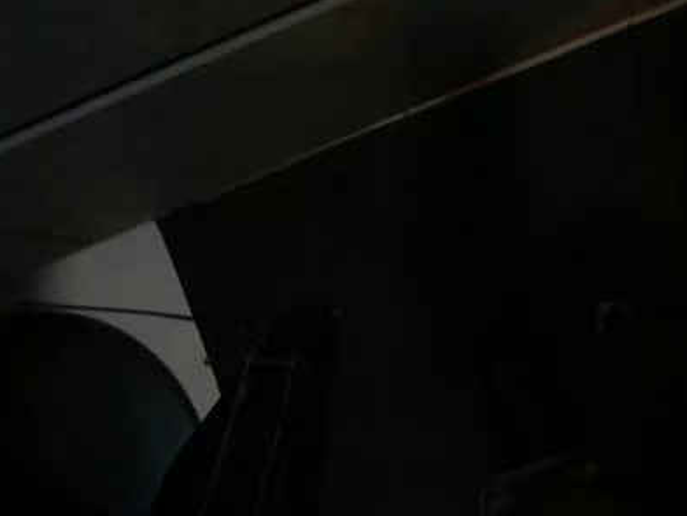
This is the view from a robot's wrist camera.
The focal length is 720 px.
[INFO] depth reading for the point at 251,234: 659 mm.
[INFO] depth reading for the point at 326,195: 646 mm.
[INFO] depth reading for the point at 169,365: 675 mm.
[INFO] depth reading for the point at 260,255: 657 mm.
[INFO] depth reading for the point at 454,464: 620 mm.
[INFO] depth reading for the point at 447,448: 622 mm.
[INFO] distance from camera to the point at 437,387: 625 mm.
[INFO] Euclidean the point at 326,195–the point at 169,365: 212 mm.
